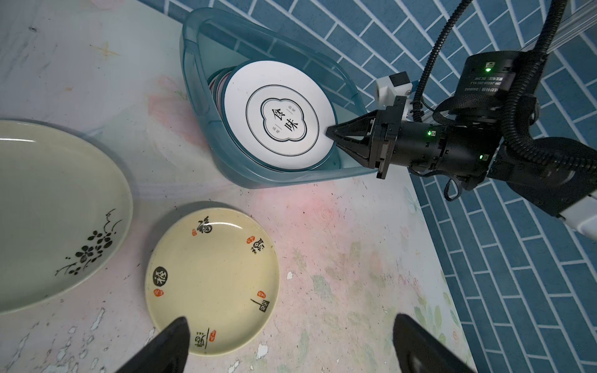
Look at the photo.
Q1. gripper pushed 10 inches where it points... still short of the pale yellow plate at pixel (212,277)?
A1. No

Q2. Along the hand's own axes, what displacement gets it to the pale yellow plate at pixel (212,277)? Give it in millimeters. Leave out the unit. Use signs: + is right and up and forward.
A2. -94, -102, 121

